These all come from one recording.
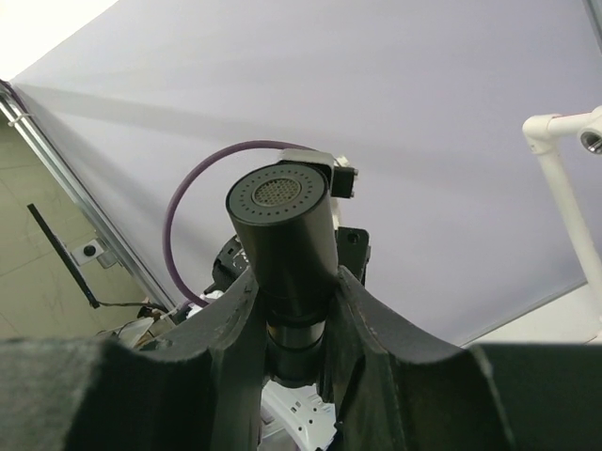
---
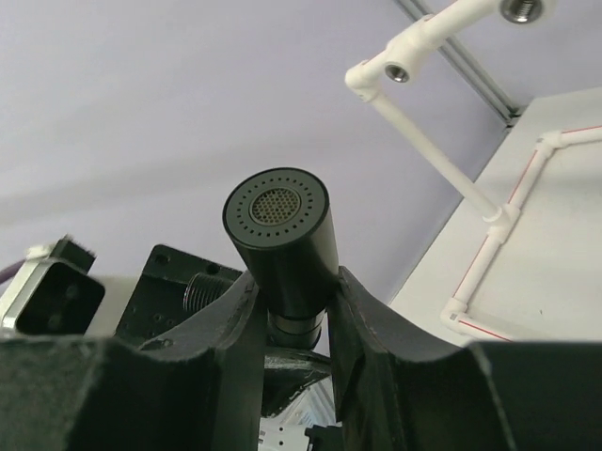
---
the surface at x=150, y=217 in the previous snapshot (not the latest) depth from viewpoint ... 76.7 centimetres
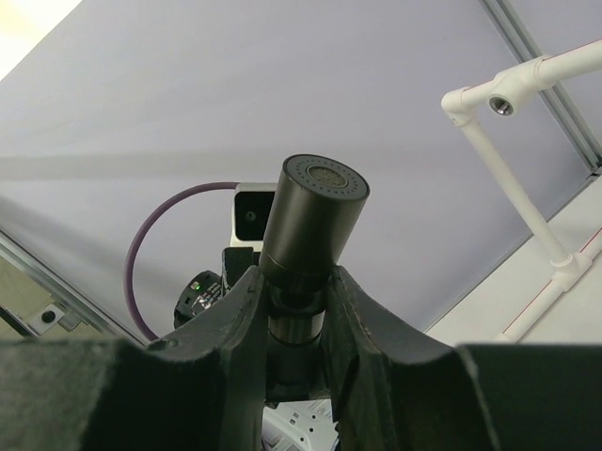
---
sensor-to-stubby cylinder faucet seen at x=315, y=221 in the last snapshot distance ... 11.0 centimetres
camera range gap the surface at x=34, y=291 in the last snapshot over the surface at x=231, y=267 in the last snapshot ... 47.2 centimetres
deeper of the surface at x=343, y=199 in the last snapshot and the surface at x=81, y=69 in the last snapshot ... the surface at x=81, y=69 in the last snapshot
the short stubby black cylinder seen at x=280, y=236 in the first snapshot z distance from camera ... 9.7 centimetres
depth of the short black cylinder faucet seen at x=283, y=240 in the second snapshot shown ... 9.2 centimetres
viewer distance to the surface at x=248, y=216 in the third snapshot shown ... 27.9 centimetres
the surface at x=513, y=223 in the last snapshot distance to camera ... 82.7 centimetres
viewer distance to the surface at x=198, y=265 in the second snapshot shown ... 22.0 centimetres
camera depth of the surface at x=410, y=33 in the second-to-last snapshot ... 37.0 centimetres
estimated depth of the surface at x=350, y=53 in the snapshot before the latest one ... 74.0 centimetres
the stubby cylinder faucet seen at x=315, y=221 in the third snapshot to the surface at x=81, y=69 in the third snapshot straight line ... 74.8 centimetres
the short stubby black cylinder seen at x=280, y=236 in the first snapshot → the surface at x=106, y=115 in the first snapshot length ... 76.1 centimetres
